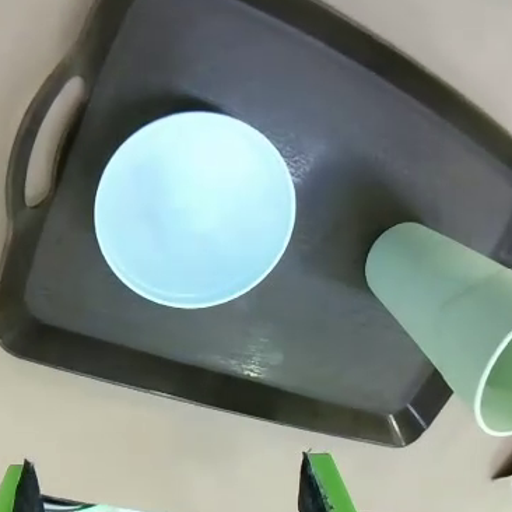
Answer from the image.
Prompt: camera to the light blue bowl distance pls
Response: 31.6 cm

Prompt: Quick one: is the light blue bowl under 9.1 cm wide?
Response: no

Prompt: What's the distance to the black tray from the camera position?
Response: 33.2 cm

Prompt: depth from camera for the pale green cup
Response: 22.4 cm

